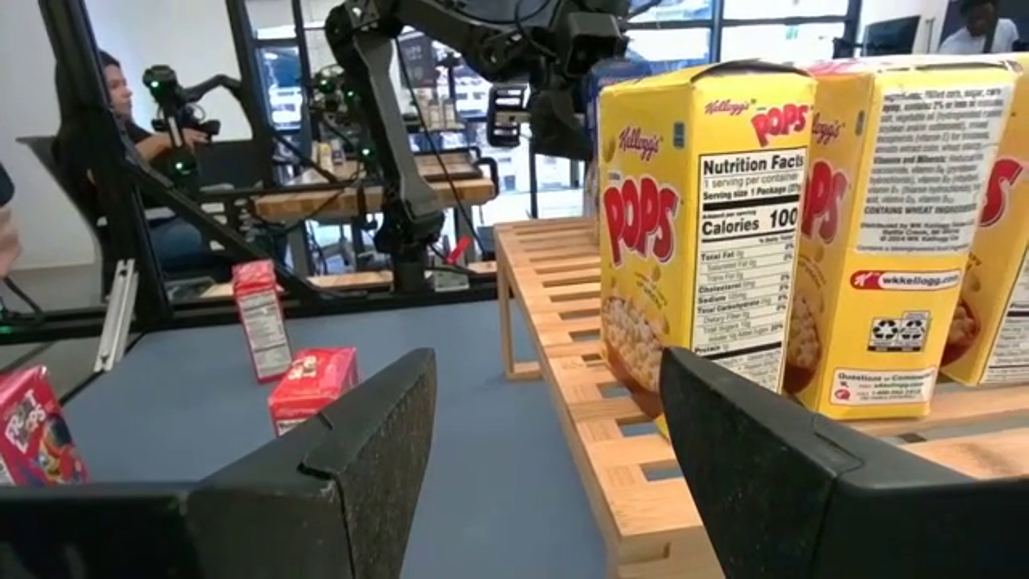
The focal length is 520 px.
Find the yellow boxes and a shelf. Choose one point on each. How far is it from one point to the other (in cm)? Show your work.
Yellow boxes: at (708, 242), depth ≈ 15.5 cm
Shelf: at (579, 401), depth ≈ 21.7 cm
Offset across the image ≈ 6.8 cm
Depth offset = 21.7 − 15.5 = 6.2 cm
Straight-line distance = √(offset across the image² + depth offset²) = √(6.8² + 6.2²) = 9.2 cm
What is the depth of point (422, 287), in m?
0.766
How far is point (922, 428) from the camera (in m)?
0.182
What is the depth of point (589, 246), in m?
0.426
